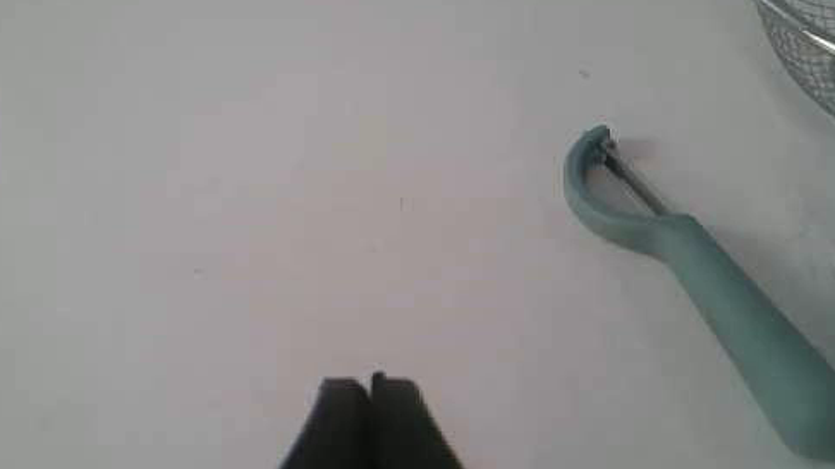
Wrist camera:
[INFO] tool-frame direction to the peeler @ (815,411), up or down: down
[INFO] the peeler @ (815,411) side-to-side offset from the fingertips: 13 cm right
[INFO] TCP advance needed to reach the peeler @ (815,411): 11 cm
